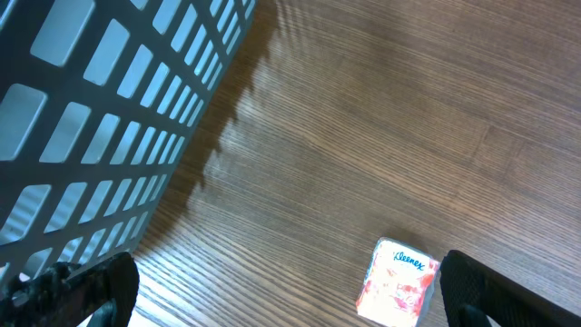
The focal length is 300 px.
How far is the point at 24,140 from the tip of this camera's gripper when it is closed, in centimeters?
10.6

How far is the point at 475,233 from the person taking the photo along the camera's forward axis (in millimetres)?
291

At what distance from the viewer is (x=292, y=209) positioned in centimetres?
29.9

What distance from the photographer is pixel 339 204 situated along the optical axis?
298 mm

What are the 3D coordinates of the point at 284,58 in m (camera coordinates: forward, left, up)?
(0.309, 0.007, 0.111)

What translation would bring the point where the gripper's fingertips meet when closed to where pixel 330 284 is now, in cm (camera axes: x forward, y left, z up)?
(19.8, -4.0, -8.6)

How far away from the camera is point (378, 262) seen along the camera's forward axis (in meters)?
0.271

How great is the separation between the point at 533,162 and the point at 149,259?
40.3cm

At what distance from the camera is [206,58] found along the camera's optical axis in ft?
0.717

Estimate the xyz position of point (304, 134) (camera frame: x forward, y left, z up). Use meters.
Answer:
(0.303, -0.013, 0.030)

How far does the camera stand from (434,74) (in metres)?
0.303

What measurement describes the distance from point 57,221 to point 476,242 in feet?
1.106

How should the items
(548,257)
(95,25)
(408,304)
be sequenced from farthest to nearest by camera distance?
(548,257) → (408,304) → (95,25)

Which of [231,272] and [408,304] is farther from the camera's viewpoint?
[231,272]

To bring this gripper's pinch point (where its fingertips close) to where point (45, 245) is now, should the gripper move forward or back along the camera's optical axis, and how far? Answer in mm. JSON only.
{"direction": "forward", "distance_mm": 49}

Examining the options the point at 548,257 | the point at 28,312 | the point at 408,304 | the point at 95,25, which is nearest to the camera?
the point at 28,312

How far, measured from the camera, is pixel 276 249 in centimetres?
29.7

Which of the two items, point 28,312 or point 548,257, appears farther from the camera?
point 548,257

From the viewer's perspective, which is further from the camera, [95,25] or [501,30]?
[501,30]

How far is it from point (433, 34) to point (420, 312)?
275mm

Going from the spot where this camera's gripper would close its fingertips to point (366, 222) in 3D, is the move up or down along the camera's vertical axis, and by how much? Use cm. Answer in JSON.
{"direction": "down", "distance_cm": 2.5}

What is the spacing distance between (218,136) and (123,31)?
0.602 ft

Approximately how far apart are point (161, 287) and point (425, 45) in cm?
37.0

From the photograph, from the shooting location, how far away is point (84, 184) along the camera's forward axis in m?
0.152

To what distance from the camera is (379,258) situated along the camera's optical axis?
0.271 meters

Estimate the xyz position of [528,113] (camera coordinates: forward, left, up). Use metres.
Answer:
(0.297, -0.241, 0.052)

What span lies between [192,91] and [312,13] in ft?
0.552
